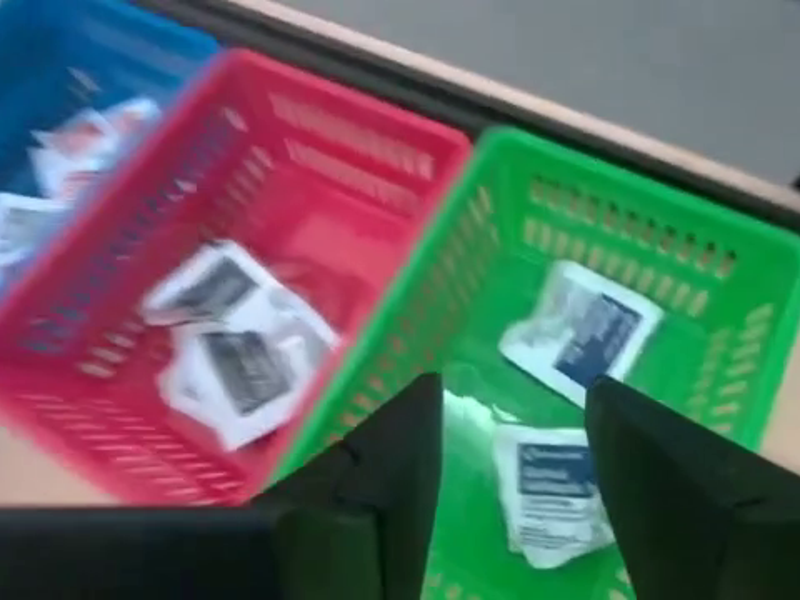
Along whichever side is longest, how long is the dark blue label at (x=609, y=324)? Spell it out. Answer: four centimetres
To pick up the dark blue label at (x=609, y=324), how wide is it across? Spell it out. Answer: two centimetres
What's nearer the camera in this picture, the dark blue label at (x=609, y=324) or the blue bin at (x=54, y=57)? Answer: the dark blue label
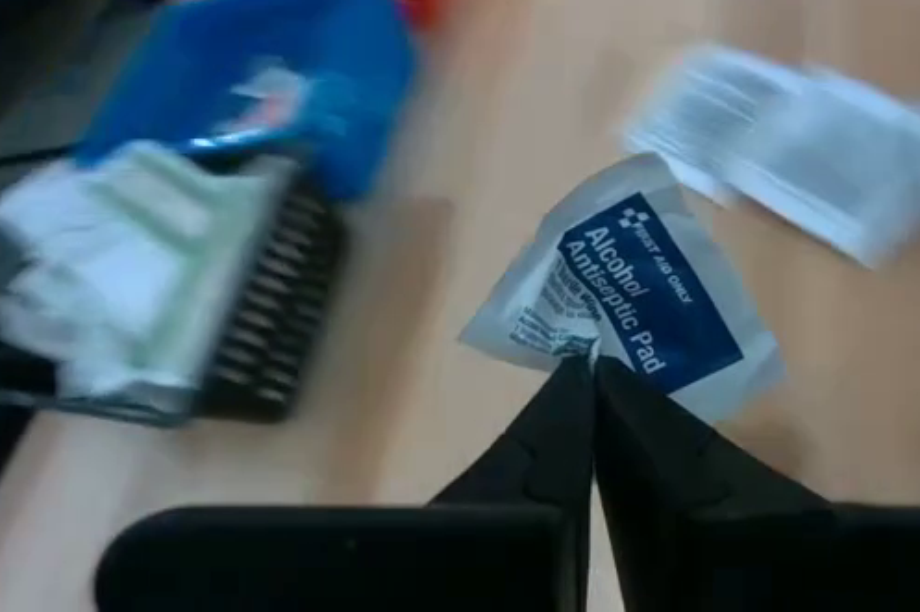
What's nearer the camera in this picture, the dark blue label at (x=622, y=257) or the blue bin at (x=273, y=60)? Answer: the dark blue label
